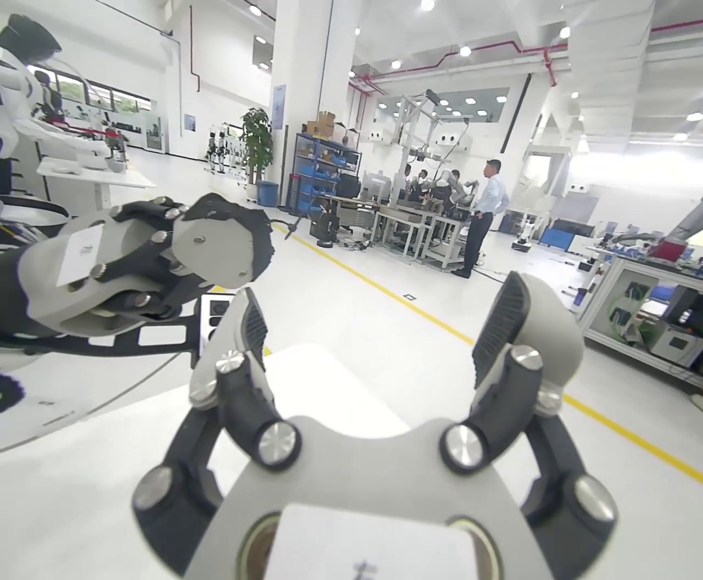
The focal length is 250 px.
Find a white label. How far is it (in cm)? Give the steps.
Location: (318, 542)
Edges: (274, 542), (472, 542)
Apparent size = 472 − 274 = 198 px
True size ≈ 3.4 cm
Depth = focal length × true size / apparent size = 250 × 3.4 / 198 = 4.3 cm
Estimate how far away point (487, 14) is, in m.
4.316
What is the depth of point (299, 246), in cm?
346.1
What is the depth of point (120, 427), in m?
0.336
